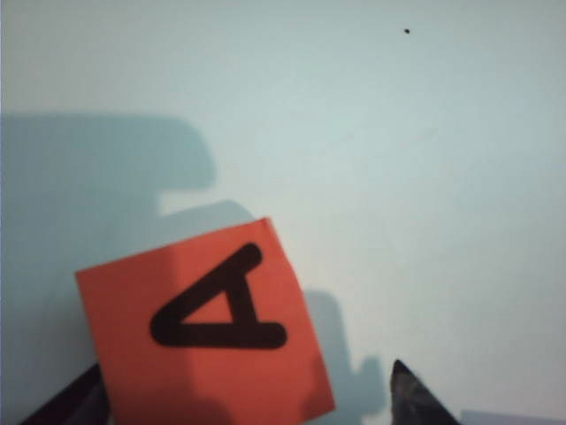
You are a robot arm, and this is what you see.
**Question:** Does pointing the jaws straight at the orange block require an upward or a downward shift in the gripper camera image?
**Answer:** up

**Question:** The orange block, left or right of the fingertips, and how much?
**Answer:** 1.0 cm to the left

**Question:** What's the distance to the orange block from the camera position?
**Answer:** 9.1 cm

